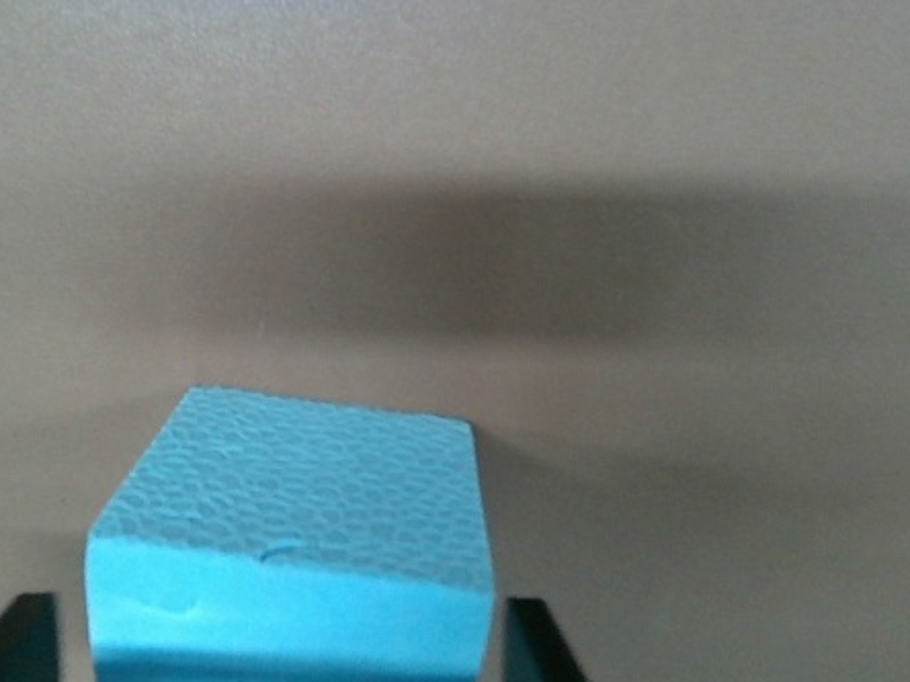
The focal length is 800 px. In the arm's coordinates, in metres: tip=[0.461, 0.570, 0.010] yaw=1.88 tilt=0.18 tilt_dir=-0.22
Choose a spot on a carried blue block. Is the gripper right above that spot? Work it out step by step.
Carried blue block: pixel (285, 623)
Spot straight below the gripper: (288, 619)
Offset right in the image ≈ 0.005 m
Offset up in the image ≈ 0.027 m
Image right, in the arm's axes = (cos(yaw), sin(yaw)) = (cos(1.88), sin(1.88)) = (-0.304, 0.953)
Image up, in the arm's axes = (-sin(yaw), cos(yaw)) = (-0.953, -0.304)
Move = offset right × image right + offset up × image up = 0.005 × (-0.304, 0.953) + 0.027 × (-0.953, -0.304) = (-0.027, -0.003) m
New position = tip + move = (0.461, 0.570) + (-0.027, -0.003) = (0.434, 0.567) m
Distance to move = √((-0.027)² + (-0.003)²) = 0.027 m
Lined up (within 0.02 m)? 0.027 ≥ 0.02, so no
